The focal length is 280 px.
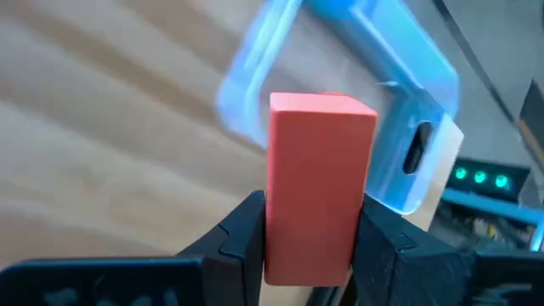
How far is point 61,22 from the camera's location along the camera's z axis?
16.6 cm

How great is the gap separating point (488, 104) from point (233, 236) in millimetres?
2231

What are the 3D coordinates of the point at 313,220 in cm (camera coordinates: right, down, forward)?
(1.1, 2.0, 8.3)

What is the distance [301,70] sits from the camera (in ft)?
0.865

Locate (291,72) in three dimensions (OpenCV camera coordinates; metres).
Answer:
(0.014, -0.075, 0.258)

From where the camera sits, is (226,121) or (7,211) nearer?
(7,211)

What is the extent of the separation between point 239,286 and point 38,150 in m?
0.178

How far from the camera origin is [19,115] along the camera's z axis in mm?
162

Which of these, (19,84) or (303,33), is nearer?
(19,84)

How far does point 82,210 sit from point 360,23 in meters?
0.274

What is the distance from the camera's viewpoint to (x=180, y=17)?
20.1 centimetres

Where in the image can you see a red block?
(319, 187)

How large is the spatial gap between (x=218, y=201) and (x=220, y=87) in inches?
3.74

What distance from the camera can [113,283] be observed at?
3.6cm

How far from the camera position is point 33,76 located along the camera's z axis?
163 millimetres

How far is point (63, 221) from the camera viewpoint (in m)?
0.180

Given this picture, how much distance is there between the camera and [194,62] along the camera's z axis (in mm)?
211

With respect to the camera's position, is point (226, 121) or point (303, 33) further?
point (303, 33)
